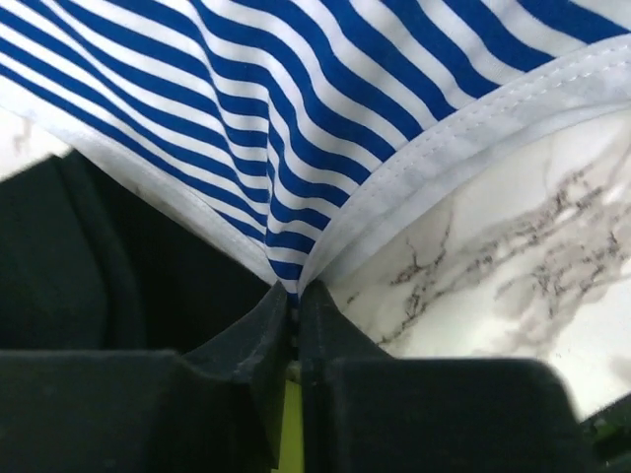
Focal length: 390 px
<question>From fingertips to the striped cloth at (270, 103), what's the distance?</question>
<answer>Something like 69 mm.</answer>
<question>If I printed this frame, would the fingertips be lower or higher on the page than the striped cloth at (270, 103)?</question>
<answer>In the frame, the fingertips appear lower than the striped cloth at (270, 103).</answer>
